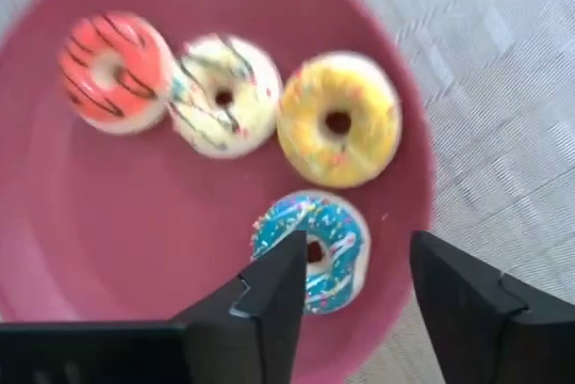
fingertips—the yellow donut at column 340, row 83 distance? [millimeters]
60 millimeters
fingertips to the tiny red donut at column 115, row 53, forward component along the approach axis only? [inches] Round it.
2 inches
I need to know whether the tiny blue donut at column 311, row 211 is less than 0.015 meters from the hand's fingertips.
nope
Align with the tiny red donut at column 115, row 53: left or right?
left
